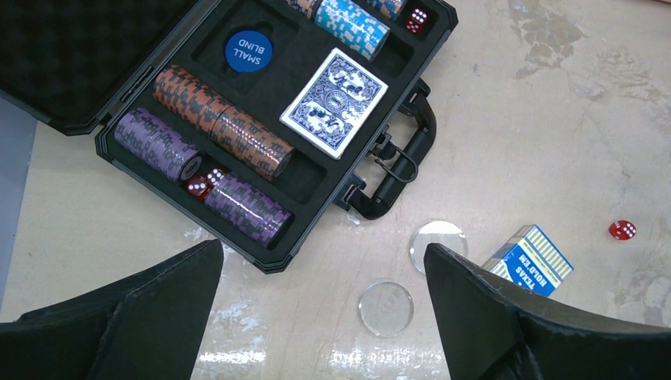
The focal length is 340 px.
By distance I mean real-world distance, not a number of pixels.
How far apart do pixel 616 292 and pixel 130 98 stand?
1.848 ft

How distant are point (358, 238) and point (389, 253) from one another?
3.9cm

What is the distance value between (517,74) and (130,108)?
43.1 cm

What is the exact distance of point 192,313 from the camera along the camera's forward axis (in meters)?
0.117

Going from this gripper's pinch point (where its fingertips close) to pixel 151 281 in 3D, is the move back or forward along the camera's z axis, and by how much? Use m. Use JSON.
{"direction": "back", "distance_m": 0.054}

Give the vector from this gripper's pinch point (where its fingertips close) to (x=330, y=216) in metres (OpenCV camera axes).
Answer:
(-0.003, 0.003, 0.225)

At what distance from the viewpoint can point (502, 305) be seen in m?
0.081

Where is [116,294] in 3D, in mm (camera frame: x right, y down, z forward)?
(-57, 26, 86)

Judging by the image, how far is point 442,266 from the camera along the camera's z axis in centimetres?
12.3

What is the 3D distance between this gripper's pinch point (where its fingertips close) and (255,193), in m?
0.174

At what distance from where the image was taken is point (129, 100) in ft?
1.019

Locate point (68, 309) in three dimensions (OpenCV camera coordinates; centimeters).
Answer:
(-6.0, 2.6, 7.5)

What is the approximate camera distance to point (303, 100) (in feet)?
1.060

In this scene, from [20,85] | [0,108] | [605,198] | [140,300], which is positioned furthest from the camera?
[605,198]

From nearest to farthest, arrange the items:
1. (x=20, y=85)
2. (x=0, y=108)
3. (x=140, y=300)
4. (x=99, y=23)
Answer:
(x=140, y=300)
(x=20, y=85)
(x=99, y=23)
(x=0, y=108)

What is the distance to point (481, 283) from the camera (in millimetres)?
95

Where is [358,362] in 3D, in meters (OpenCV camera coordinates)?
(0.020, 0.180, 0.358)

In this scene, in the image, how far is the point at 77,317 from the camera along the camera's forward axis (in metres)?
0.069

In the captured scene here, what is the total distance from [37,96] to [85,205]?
0.372ft

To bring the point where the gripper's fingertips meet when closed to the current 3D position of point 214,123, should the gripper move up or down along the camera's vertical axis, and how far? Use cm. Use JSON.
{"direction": "up", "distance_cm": 8.5}

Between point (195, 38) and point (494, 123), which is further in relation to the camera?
point (494, 123)

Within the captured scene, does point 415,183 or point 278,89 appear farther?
point 415,183

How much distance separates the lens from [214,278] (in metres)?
0.139

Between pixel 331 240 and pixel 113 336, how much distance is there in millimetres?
298

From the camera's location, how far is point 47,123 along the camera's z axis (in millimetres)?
280

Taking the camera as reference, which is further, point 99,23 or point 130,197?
point 130,197

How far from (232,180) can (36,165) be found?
221 mm
